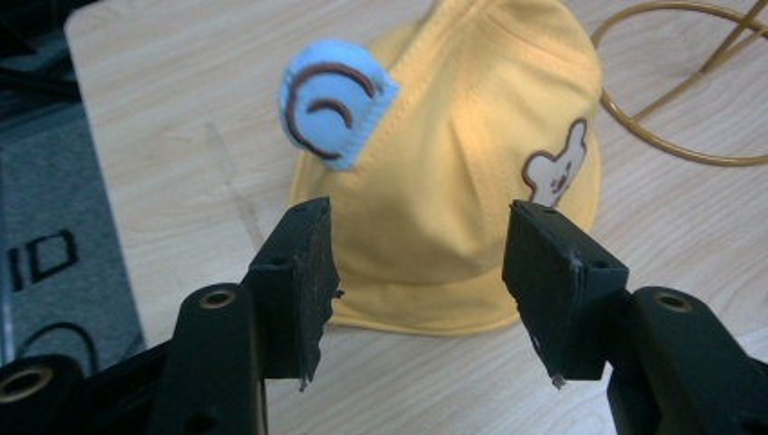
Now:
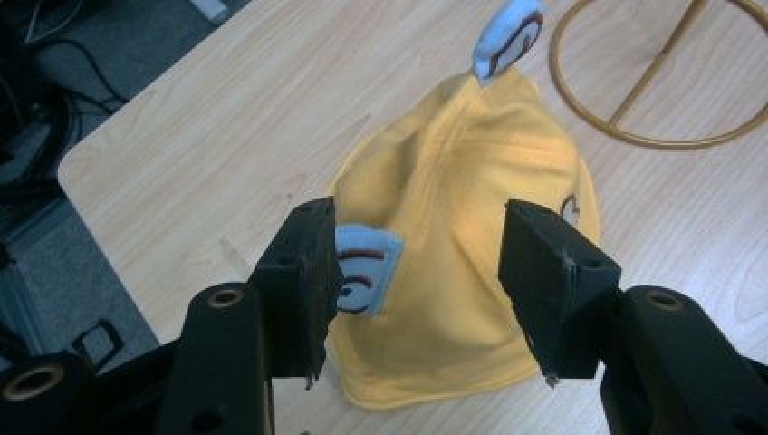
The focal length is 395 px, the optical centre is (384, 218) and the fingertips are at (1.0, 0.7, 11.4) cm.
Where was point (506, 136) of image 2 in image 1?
[534, 36]
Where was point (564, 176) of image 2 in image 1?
[582, 95]
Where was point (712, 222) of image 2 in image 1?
[713, 235]
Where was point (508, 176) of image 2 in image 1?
[524, 79]
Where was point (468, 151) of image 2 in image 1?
[490, 35]
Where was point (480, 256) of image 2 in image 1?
[473, 148]
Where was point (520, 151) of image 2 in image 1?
[544, 56]
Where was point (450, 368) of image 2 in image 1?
[403, 290]
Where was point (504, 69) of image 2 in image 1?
out of view
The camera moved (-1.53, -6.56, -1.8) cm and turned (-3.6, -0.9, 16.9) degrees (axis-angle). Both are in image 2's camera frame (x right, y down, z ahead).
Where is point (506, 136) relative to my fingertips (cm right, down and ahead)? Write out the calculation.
Same point in image 1: (534, 36)
Lens distortion: small
Corrected for the turn = (534, 36) rotated by (3.6, 0.9, -16.9) degrees = (481, -34)
Parallax in y = -34 - 136 = -170 px
Pixels from centre = -34 - 218 = -252 px
Depth = (focal length · move down - pixels from centre · move ahead) / parallax = (395 · (-6.56) - (-252) · (-1.8)) / (-170) = (-2591.2 - 453.6) / (-170) = -3044.8 / (-170) = 17.9 cm
Right of the camera = (x - centre x) · depth / focal length = (506 - 384) · 17.9 / 395 = 5.5 cm
Down from the camera = (y - centre y) · depth / focal length = (136 - 218) · 17.9 / 395 = -3.7 cm
Offset = (right, down, depth) - fingertips = (5.5, -3.7, 17.9) - (1.0, 0.7, 11.4) = (4.5, -4.4, 6.5) cm
Would the fingertips close on that exact spot? no
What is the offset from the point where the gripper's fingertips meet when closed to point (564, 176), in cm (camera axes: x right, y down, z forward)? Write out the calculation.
Same point in image 1: (582, 95)
Lens distortion: small
Corrected for the turn = (582, 95) rotated by (3.6, 0.9, -16.9) degrees = (545, 11)
Parallax in y = 11 - 176 = -165 px
Pixels from centre = 11 - 218 = -207 px
Depth = (focal length · move down - pixels from centre · move ahead) / parallax = (395 · (-6.56) - (-207) · (-1.8)) / (-165) = (-2591.2 - 372.6) / (-165) = -2963.8 / (-165) = 18.0 cm
Right of the camera = (x - centre x) · depth / focal length = (564 - 384) · 18.0 / 395 = 8.2 cm
Down from the camera = (y - centre y) · depth / focal length = (176 - 218) · 18.0 / 395 = -1.9 cm
Offset = (right, down, depth) - fingertips = (8.2, -1.9, 18.0) - (1.0, 0.7, 11.4) = (7.2, -2.6, 6.6) cm
Would the fingertips close on that exact spot? no
